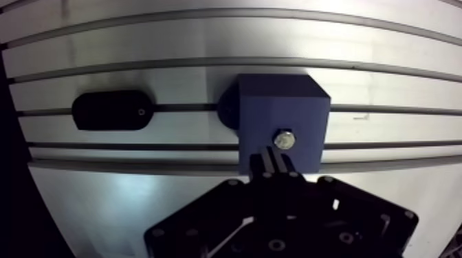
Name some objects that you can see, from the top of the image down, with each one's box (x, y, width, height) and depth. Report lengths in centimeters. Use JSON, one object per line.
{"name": "blue box", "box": [238, 74, 93, 100], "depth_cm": 20.3}
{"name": "black oval object", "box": [72, 91, 82, 39], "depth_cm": 27.5}
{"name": "metal bolt", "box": [274, 130, 22, 20], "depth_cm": 21.4}

